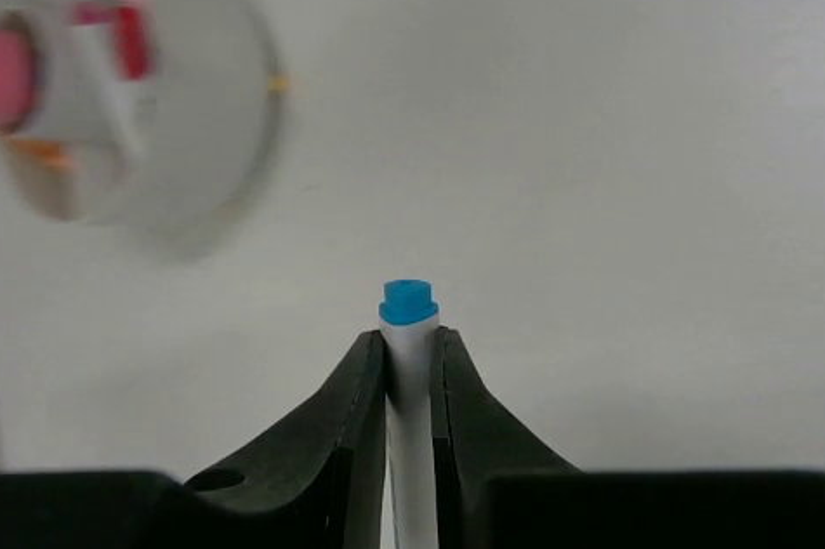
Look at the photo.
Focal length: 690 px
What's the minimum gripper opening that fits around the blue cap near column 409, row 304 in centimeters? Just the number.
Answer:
1.1
